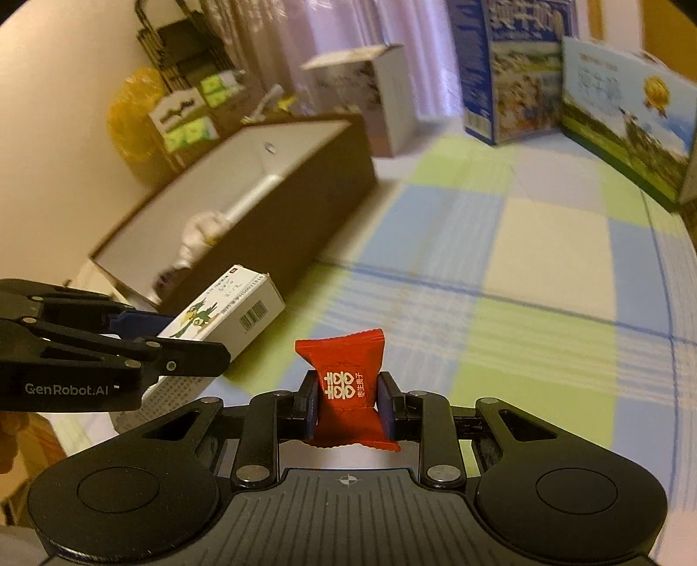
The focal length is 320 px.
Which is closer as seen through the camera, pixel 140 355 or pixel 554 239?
pixel 140 355

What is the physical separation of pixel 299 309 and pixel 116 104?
1.59m

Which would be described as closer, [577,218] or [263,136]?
[577,218]

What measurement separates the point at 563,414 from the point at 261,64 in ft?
6.67

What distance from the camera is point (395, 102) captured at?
17.99 inches

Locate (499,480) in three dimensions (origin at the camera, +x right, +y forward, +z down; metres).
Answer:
(0.030, 0.052, 0.035)

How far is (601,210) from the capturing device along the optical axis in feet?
1.07

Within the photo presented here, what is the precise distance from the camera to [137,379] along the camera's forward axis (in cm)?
10.2

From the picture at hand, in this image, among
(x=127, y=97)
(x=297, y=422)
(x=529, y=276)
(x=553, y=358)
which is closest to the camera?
(x=297, y=422)

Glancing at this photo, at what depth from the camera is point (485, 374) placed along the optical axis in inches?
9.83

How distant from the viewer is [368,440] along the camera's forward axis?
115 mm

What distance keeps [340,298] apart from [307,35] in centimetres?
162.3

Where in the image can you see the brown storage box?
[243, 209]

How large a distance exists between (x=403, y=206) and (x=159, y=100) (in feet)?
4.81

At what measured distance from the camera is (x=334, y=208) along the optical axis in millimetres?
385

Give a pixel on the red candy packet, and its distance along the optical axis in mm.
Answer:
(346, 388), 126 mm

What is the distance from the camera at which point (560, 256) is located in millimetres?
302

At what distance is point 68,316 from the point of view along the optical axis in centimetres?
13.3

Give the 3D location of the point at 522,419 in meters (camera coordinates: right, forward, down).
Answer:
(0.047, 0.075, 0.032)
